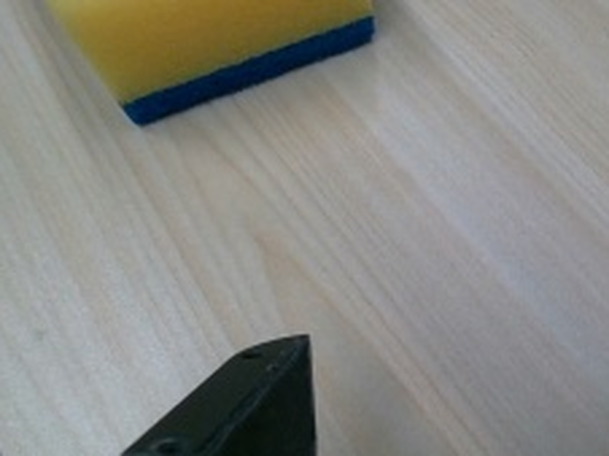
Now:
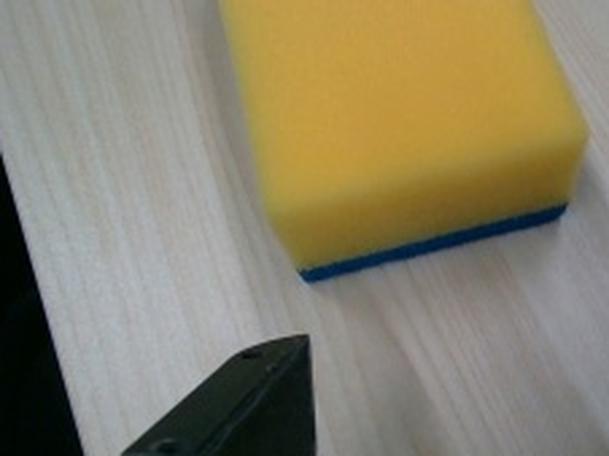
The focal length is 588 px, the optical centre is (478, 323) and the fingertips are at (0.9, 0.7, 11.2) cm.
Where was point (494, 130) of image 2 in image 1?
out of view
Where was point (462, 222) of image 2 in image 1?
[271, 39]
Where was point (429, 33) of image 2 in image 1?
out of view
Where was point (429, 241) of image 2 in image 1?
[245, 65]
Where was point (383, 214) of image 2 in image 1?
[186, 26]
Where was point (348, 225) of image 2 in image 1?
[154, 40]
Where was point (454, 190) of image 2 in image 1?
out of view
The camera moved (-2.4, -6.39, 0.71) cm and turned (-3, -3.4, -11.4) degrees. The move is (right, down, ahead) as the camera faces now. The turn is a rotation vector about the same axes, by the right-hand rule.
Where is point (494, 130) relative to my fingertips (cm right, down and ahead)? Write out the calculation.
Match in image 1: out of view, so can't triangulate
Depth by eye ≈ 12.3 cm
Right of the camera = (x - centre x) * depth / focal length = (494 - 478) * 12.3 / 588 = 0.3 cm
Down from the camera = (y - centre y) * depth / focal length = (130 - 323) * 12.3 / 588 = -4.0 cm
From the fingertips = (right, down, depth) - fingertips = (0.3, -4.0, 12.3) - (0.9, 0.7, 11.2) = (-0.6, -4.7, 1.1) cm
Would the fingertips close on that exact spot? no
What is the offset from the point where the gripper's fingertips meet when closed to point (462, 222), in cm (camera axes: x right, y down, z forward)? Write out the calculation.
Match in image 1: (271, 39)
Lens distortion: small
With the camera's turn undone = (271, 39) rotated by (3, 3.4, 11.4) degrees = (367, -28)
Disparity in y = -28 - 222 = -250 px
Pixels from centre = -28 - 323 = -351 px
Depth = (focal length * move down - pixels from centre * move ahead) / disparity = (588 * (-6.39) - (-351) * 0.71) / (-250) = (-3757.32 - (-249.21)) / (-250) = -3508.11 / (-250) = 14.0 cm
Right of the camera = (x - centre x) * depth / focal length = (462 - 478) * 14.0 / 588 = -0.4 cm
Down from the camera = (y - centre y) * depth / focal length = (222 - 323) * 14.0 / 588 = -2.4 cm
From the fingertips = (right, down, depth) - fingertips = (-0.4, -2.4, 14.0) - (0.9, 0.7, 11.2) = (-1.3, -3.1, 2.8) cm
Would the fingertips close on that exact spot? no
